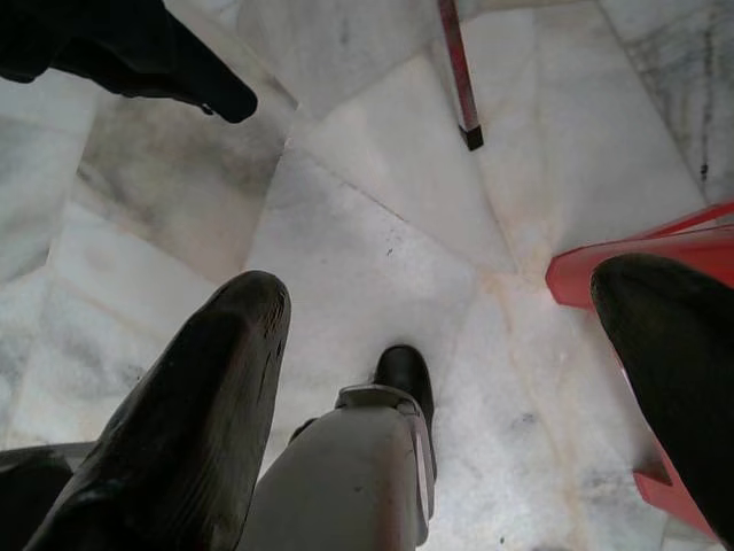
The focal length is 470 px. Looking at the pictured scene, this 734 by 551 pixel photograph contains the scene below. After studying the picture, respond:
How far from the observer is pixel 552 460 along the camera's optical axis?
1.983 ft

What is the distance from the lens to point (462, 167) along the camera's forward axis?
63.0 cm

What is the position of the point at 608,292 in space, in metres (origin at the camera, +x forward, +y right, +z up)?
(0.094, 0.049, -0.004)

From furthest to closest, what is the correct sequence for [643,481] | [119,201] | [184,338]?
[119,201] → [643,481] → [184,338]

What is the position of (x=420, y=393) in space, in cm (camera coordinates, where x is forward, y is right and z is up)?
(57.1, 6.6, -15.1)

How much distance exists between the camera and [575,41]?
618 mm

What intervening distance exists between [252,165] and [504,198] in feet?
1.164

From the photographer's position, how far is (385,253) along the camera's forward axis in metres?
0.638

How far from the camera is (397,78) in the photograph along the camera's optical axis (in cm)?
64.2

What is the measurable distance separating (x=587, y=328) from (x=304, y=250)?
0.396 meters

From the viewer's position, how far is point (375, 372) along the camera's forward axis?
2.047 feet

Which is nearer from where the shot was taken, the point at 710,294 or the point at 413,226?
the point at 710,294

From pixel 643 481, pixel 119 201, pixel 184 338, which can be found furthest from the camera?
pixel 119 201

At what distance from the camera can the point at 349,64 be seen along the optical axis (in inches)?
25.55

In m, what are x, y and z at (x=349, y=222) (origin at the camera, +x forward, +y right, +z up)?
(0.645, -0.025, 0.068)

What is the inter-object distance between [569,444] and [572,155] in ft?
1.254

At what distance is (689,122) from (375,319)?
492 millimetres

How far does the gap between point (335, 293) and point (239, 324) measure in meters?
0.573

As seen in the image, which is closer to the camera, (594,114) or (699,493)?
(699,493)

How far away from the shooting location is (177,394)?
59mm

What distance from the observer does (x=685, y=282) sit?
78 mm

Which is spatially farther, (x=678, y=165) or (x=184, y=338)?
(x=678, y=165)

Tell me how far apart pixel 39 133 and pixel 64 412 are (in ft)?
1.412
